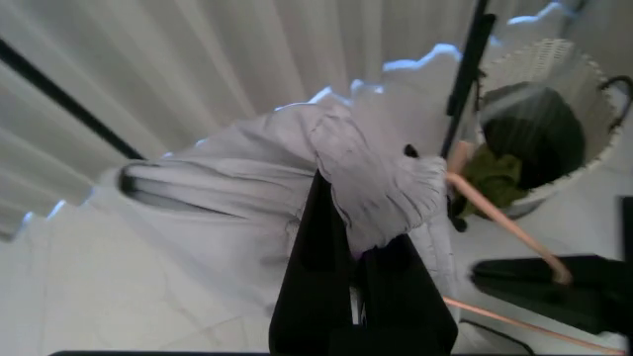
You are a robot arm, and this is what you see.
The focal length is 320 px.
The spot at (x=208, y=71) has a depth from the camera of 1245 millimeters.
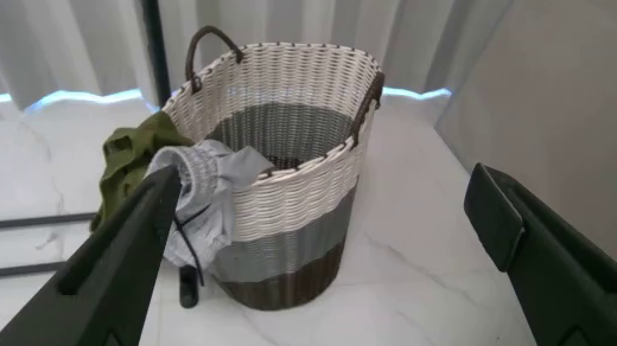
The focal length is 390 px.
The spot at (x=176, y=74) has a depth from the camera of 1297 millimeters.
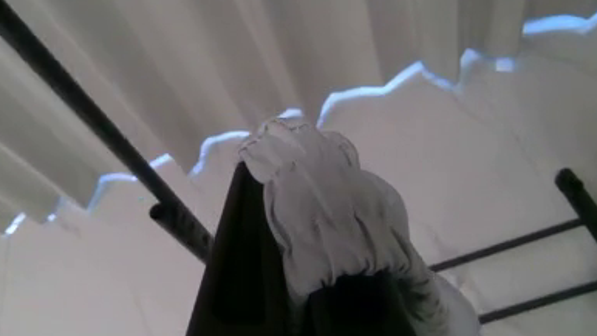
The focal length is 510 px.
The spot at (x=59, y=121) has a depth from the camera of 1370 millimeters.
